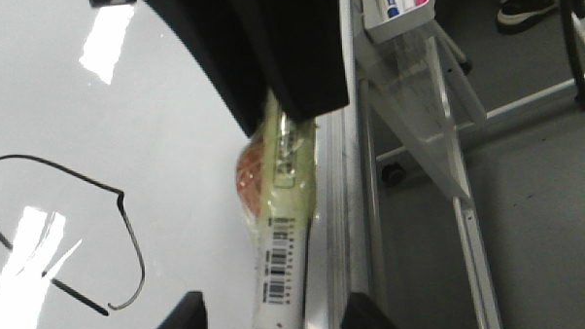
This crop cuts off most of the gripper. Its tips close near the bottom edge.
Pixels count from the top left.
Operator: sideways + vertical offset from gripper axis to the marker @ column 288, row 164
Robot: 0.2 inches to the right, then 1.4 inches up.
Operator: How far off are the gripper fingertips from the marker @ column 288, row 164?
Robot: 1.5 inches.
